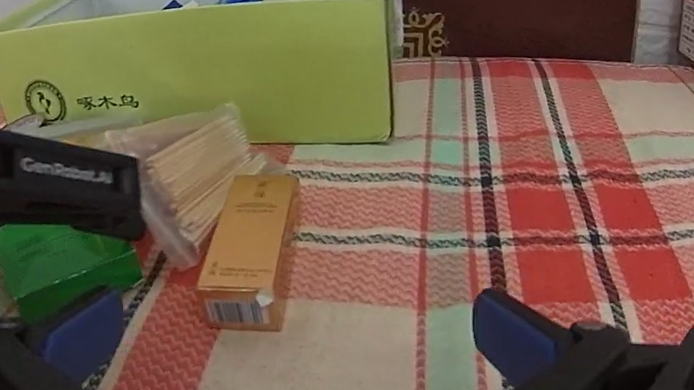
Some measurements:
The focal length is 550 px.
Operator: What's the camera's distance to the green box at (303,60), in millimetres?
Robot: 299
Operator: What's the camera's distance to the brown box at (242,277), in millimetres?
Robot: 205
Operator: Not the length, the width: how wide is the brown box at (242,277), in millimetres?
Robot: 33
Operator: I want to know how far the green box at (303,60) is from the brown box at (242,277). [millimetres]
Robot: 138
